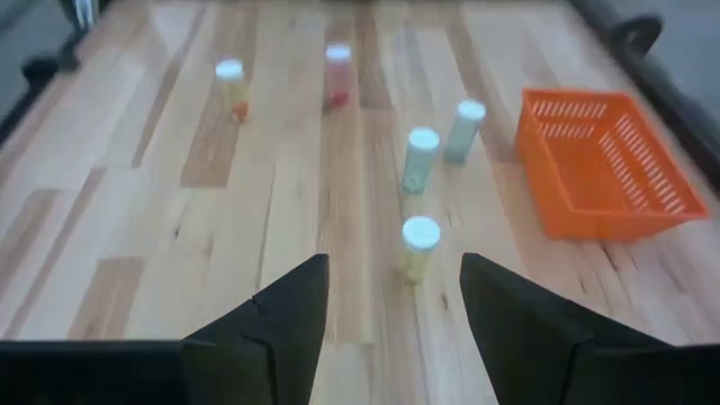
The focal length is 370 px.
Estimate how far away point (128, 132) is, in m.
0.384
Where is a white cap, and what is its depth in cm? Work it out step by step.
Pixel: (421, 230)
Edges: (403, 233), (439, 233)
Size in the image = 439 - 403 = 36 px
True size ~ 2.5 cm
Distance = focal length * true size / size in the image = 370 * 2.5 / 36 = 25.7 cm
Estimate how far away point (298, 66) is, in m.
0.466
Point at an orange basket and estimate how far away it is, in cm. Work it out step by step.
Pixel: (613, 195)
Edges: (530, 184), (656, 139)
Size in the image = sqrt((656 - 530)**2 + (184 - 139)**2) = 134 px
True size ~ 11.9 cm
Distance = focal length * true size / size in the image = 370 * 11.9 / 134 = 32.9 cm
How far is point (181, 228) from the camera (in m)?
0.318
